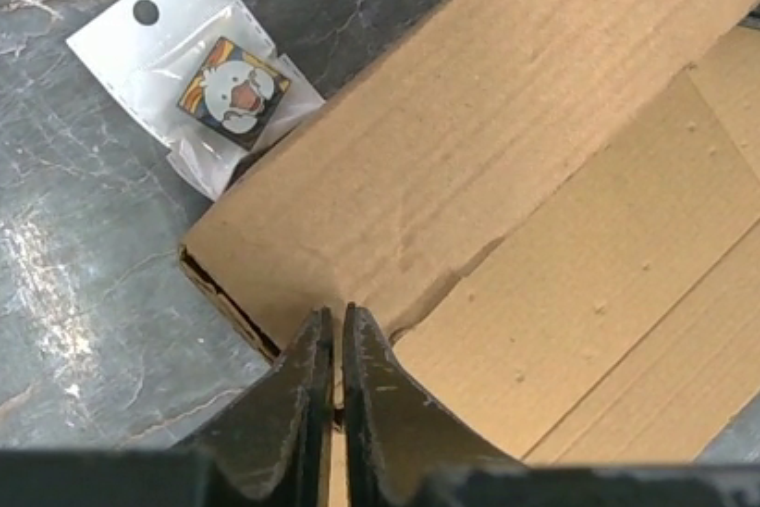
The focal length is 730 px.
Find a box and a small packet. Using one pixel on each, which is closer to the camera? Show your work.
Box: pixel (502, 160), depth ≈ 15.9 cm
Small packet: pixel (180, 52), depth ≈ 22.5 cm
Comparison: 15.9 < 22.5
Answer: box
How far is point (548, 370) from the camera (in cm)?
26.1
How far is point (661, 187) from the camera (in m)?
0.27
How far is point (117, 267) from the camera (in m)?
0.23
